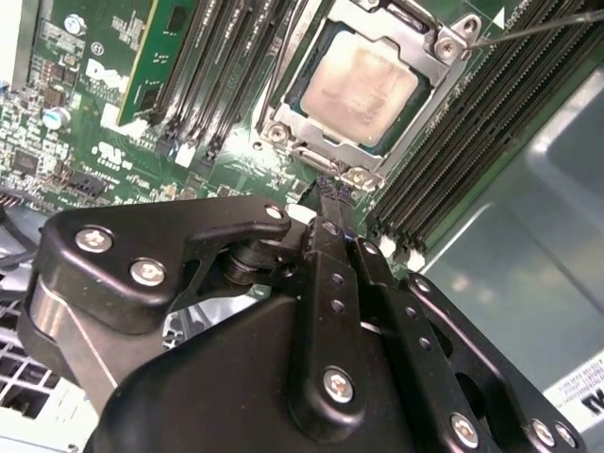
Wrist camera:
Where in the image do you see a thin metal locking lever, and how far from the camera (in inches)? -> (538, 29), 5.9 inches
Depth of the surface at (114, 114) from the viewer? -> About 7.1 inches.
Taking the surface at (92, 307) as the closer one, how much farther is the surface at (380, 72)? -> About 3.8 inches.
